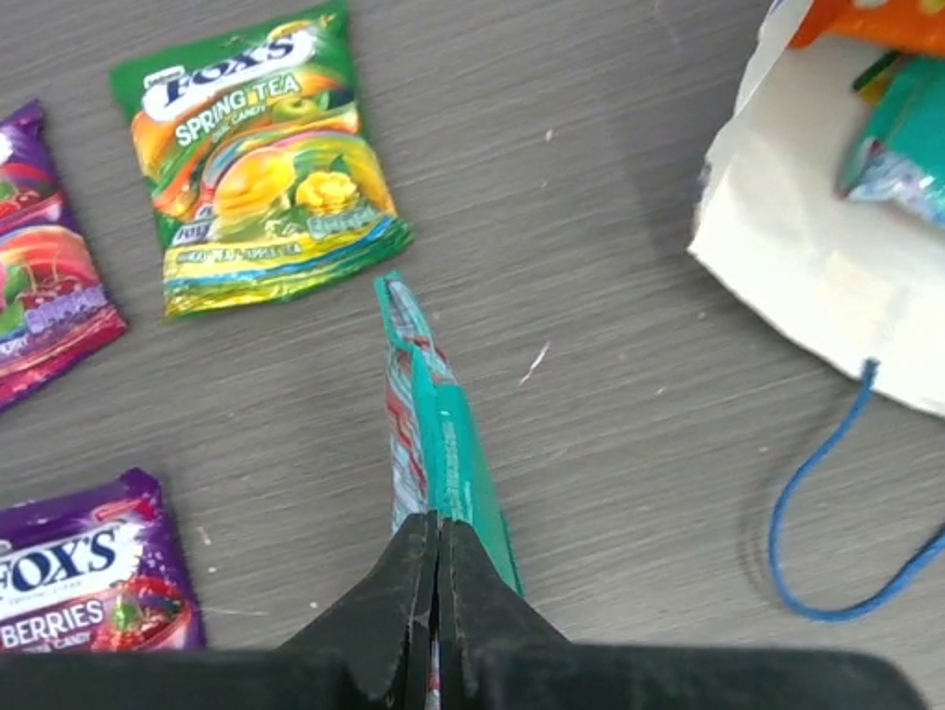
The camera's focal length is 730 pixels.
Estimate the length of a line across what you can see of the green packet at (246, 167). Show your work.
True size ~ 11.9 cm
Edges: (153, 195), (364, 134)
Apparent size = sqrt((364 - 153)**2 + (195 - 134)**2) = 220 px
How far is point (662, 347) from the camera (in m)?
0.35
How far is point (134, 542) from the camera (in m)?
0.35
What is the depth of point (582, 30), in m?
0.39
